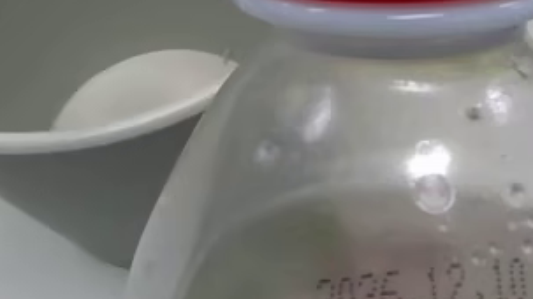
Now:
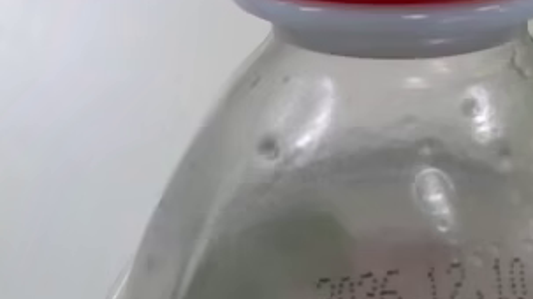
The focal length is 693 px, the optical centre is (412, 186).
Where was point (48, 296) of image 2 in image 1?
out of view
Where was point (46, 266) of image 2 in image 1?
out of view
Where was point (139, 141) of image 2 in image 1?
out of view
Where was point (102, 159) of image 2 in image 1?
out of view
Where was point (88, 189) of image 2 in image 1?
out of view
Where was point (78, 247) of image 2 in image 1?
out of view
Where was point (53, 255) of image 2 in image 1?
out of view
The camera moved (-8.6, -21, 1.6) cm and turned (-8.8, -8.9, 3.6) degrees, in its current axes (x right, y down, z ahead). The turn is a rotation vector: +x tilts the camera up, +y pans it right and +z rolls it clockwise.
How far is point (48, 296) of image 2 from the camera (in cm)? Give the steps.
Match in image 1: out of view, so can't triangulate
Depth by eye ≈ 40.7 cm
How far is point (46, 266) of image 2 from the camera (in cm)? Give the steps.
Match in image 1: out of view, so can't triangulate
Depth by eye ≈ 41.2 cm
